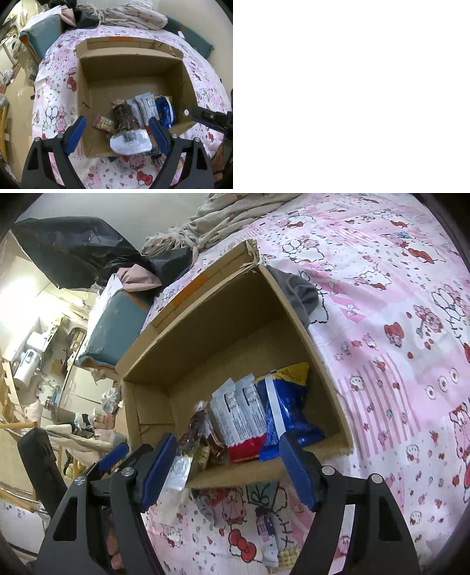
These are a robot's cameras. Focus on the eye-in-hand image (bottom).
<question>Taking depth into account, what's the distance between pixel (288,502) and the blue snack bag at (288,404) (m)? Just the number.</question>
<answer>0.123</answer>
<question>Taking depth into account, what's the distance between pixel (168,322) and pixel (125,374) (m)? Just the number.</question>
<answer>0.175</answer>
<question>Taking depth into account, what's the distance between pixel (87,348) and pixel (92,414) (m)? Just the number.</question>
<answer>1.985</answer>
